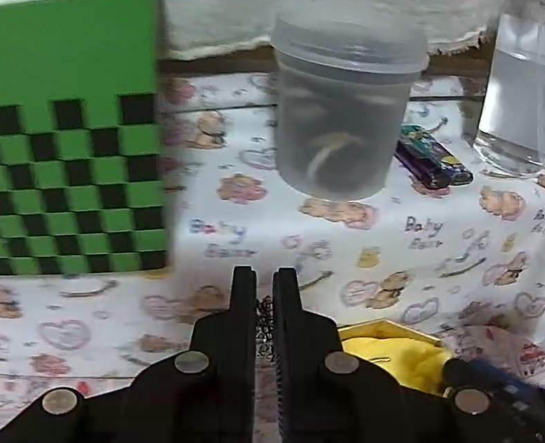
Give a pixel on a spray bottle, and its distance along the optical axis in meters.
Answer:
(526,82), 0.289 meters

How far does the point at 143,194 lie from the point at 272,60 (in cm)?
18.5

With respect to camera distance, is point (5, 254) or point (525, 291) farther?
point (525, 291)

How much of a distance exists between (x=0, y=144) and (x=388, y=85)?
20.0cm

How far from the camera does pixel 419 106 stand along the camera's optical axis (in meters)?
0.348

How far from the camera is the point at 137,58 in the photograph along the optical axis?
0.139 meters

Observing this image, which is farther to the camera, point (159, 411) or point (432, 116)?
point (432, 116)

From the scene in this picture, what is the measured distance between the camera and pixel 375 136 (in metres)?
0.245

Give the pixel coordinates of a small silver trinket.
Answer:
(264, 334)

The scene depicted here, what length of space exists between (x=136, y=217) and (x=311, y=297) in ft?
0.461

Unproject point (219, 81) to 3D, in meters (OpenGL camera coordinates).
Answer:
(-0.039, 0.103, -0.298)

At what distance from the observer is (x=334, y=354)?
0.282 feet

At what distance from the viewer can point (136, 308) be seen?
24.9 centimetres

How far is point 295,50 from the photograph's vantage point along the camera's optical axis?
0.719 feet

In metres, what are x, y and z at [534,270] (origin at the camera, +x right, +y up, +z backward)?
(0.234, -0.050, -0.325)

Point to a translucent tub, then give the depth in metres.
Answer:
[340,116], 0.233 metres

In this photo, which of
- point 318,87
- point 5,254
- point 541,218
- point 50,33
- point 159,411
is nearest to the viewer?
point 159,411

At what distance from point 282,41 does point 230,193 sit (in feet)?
0.318

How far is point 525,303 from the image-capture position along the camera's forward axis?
0.344 m

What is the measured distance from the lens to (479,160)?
317mm
